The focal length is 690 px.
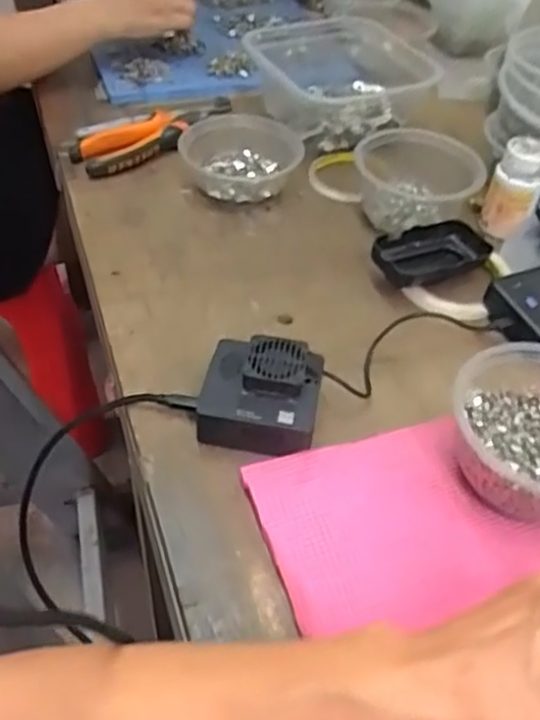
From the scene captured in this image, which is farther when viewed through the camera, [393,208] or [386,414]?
[393,208]

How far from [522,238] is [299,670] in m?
0.481

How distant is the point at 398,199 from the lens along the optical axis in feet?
2.079

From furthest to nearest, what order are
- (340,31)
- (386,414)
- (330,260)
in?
(340,31) → (330,260) → (386,414)

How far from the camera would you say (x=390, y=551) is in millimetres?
411

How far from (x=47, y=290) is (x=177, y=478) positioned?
41.84 inches

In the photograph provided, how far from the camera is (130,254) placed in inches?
23.17

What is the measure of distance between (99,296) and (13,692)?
0.339m

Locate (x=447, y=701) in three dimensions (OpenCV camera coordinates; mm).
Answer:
(69, 133, 266)

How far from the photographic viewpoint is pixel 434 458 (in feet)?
1.460

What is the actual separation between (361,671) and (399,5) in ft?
2.838

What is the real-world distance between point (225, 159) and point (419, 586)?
17.79 inches

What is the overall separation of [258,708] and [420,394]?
0.284m

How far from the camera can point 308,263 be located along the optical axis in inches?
23.54

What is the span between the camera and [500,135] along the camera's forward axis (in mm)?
651

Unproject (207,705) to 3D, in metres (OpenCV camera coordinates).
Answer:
(-0.025, 0.140, 0.277)

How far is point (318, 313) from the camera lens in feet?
1.856

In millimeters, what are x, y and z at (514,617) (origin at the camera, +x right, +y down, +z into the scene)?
(101, 106, 282)

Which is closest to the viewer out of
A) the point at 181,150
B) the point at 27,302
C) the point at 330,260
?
the point at 330,260

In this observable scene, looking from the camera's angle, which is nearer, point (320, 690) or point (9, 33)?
point (320, 690)

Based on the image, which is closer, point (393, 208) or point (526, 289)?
point (526, 289)

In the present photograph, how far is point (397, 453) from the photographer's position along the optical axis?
1.474 feet

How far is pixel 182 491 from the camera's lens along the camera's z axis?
43.9cm
